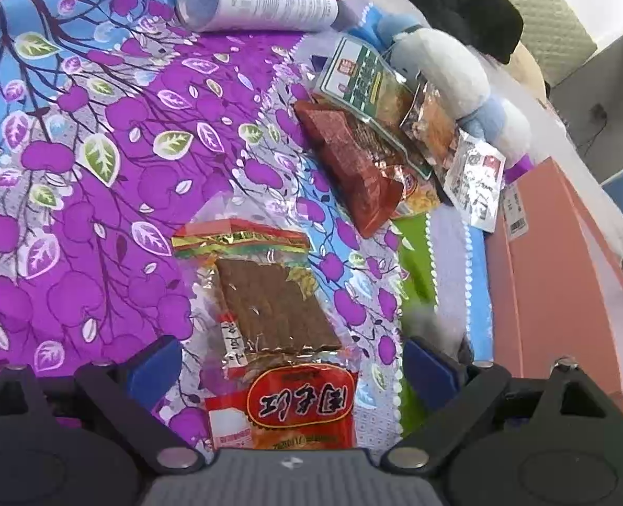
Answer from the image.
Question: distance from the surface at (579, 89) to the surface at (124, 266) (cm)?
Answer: It's about 239.6 centimetres.

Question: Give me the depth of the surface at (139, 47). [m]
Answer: About 0.231 metres.

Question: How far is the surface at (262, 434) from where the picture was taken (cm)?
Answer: Around 15.2 centimetres.

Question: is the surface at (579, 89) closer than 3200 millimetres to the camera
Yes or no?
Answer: Yes

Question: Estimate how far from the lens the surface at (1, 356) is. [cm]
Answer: Approximately 11.1 centimetres.

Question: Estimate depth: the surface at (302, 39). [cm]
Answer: Maybe 38.1 centimetres.

